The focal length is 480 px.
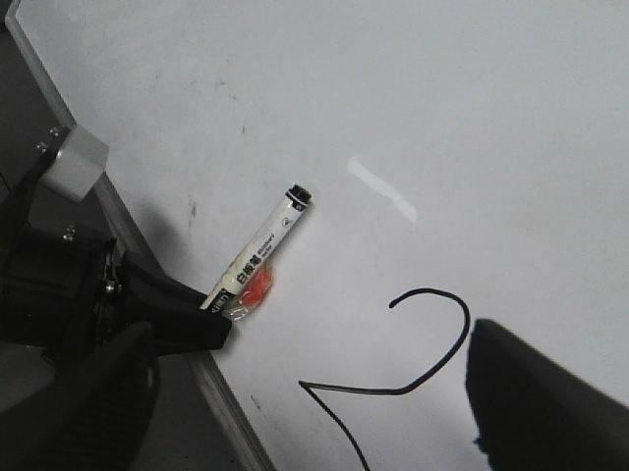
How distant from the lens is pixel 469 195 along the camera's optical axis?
24.6cm

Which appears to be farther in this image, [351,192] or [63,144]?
[351,192]

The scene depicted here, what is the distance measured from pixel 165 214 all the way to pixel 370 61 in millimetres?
207

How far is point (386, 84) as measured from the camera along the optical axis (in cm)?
28.8

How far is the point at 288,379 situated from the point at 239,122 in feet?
0.616

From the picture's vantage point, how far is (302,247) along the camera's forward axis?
0.304m

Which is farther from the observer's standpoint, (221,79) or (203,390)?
(221,79)

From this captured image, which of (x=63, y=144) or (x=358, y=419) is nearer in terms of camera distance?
(x=63, y=144)

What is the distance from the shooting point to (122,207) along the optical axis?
435 millimetres

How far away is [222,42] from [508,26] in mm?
226

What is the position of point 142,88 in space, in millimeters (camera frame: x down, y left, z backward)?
(-126, 163, -446)

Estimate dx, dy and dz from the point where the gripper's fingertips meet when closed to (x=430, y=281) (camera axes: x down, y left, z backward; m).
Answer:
(-0.003, -0.058, -0.134)

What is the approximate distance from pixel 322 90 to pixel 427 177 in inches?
3.95

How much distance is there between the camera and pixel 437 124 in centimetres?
26.3

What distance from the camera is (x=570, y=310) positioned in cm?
21.1

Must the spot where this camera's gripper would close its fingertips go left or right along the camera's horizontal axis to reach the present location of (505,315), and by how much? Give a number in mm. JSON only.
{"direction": "right", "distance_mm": 87}

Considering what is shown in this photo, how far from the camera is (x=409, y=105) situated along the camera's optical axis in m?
0.276

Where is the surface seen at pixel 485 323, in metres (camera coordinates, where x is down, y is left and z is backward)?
(0.022, -0.037, -0.107)

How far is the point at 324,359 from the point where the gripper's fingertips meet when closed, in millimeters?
170

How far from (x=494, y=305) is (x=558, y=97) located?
10.3cm

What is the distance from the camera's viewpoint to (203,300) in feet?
1.029

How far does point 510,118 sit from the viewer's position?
0.788 ft

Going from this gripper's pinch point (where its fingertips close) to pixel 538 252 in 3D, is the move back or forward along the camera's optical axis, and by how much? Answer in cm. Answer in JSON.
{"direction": "forward", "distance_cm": 10.5}

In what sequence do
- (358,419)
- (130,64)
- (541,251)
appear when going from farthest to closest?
(130,64) → (358,419) → (541,251)

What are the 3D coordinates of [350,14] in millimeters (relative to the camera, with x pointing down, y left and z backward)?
(-137, -21, -314)

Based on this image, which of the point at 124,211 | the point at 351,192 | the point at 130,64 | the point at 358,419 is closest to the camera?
the point at 358,419
